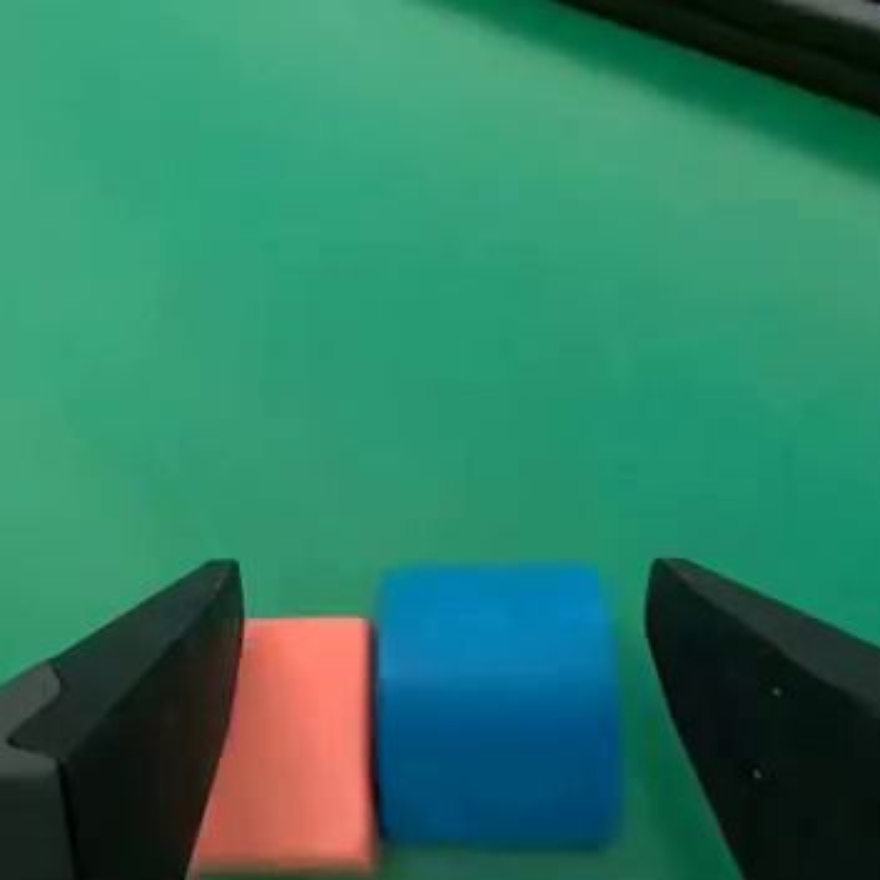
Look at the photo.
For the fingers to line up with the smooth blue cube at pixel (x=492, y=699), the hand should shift 0.5 centimeters to the right.
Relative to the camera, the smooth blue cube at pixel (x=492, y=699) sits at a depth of 9.6 centimeters.
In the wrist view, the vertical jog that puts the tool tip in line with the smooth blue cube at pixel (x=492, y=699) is 0.5 centimeters down.
